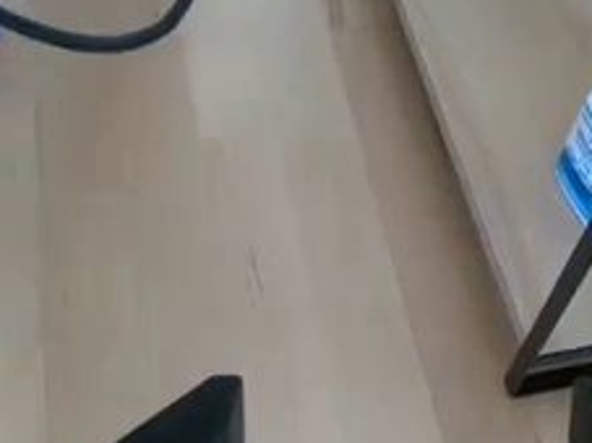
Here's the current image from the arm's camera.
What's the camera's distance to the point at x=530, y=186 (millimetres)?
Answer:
about 443 mm
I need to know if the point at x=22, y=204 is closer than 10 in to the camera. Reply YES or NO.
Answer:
NO
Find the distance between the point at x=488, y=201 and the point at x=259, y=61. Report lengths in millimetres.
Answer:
about 192 mm
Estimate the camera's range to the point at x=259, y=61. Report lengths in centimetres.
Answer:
about 55.2 cm
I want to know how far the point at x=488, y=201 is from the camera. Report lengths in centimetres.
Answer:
about 43.7 cm
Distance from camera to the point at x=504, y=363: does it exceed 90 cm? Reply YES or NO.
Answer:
NO
